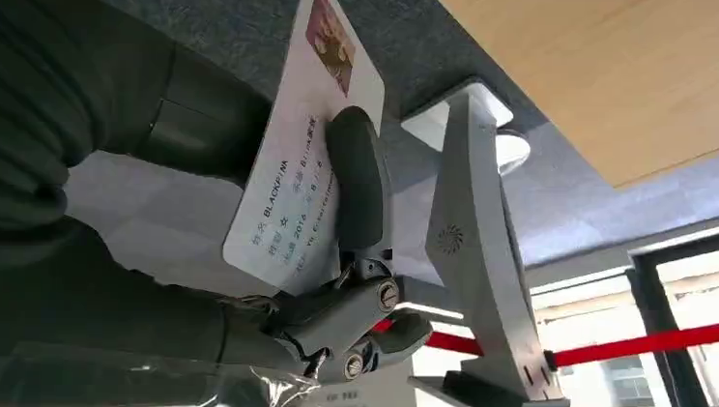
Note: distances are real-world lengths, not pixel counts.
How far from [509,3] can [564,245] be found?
294.6 centimetres

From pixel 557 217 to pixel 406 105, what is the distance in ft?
4.779

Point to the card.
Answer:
(297, 176)

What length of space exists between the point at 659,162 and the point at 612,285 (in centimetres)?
293.3

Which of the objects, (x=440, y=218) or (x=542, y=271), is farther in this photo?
(x=542, y=271)

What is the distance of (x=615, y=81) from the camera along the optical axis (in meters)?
0.353

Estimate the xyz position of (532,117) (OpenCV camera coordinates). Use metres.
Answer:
(0.665, -0.332, 1.623)

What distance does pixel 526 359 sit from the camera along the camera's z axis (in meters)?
1.089

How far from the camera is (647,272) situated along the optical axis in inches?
112.58

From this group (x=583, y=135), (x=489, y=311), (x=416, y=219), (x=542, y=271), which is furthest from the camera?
(x=542, y=271)

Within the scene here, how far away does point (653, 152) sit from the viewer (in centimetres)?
45.9

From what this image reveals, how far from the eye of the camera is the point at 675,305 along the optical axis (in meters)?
2.734

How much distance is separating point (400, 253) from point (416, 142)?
124.3 cm

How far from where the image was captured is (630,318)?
283.4 cm

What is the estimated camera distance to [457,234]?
1266mm

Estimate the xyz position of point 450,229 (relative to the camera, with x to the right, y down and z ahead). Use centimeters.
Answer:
(28.1, 8.1, 129.0)

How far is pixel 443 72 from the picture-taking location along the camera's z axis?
135.9 centimetres

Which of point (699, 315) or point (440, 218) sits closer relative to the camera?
point (440, 218)
